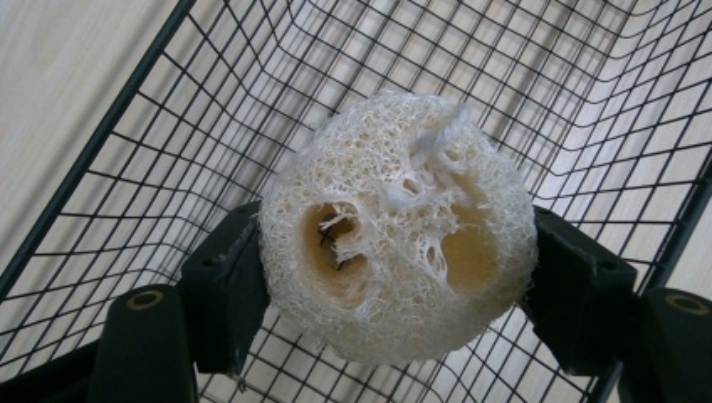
Point (78, 291) or the loofah sponge near (397, 230), farther from camera? Answer: point (78, 291)
Point (672, 104) or point (363, 178), farther from camera? Answer: point (672, 104)
Point (111, 173) or point (586, 324), farther from camera? Answer: point (111, 173)
what is distance of point (163, 162) to the camera
Use cm. Answer: roughly 16.8 cm
Find the depth of point (165, 271). Use cm. Answer: roughly 16.6 cm
I need the actual distance from point (163, 162) to the loofah sponge near (397, 230), not the on-screen one. Use cm. Answer: roughly 13.9 cm
How far is point (586, 324) from point (672, 104), in cm? Answer: roughly 17.4 cm
